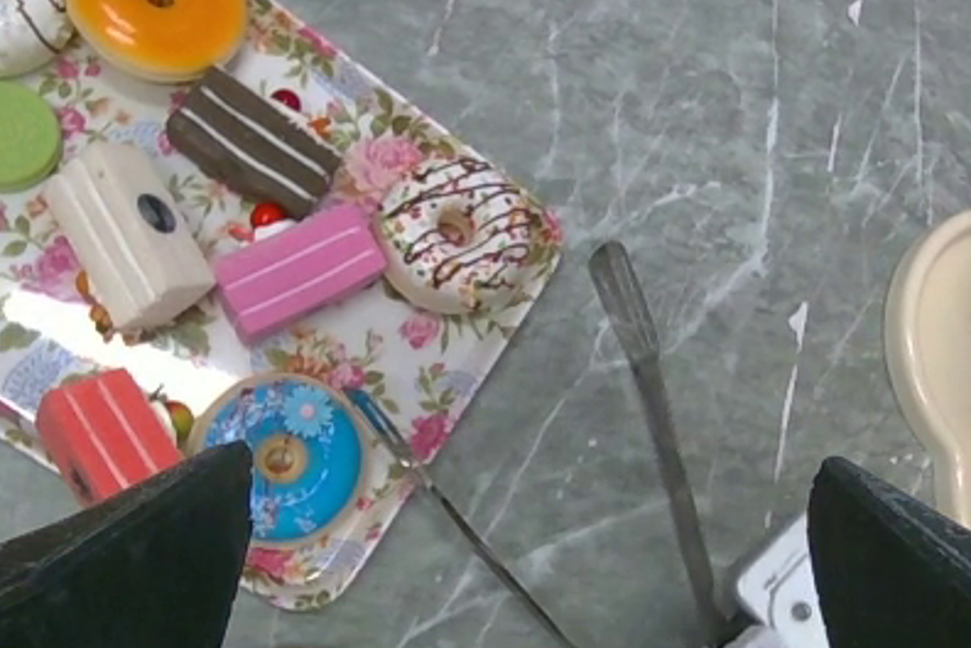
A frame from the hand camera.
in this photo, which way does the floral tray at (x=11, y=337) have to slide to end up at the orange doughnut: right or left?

right

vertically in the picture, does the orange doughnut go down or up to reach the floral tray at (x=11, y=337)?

down

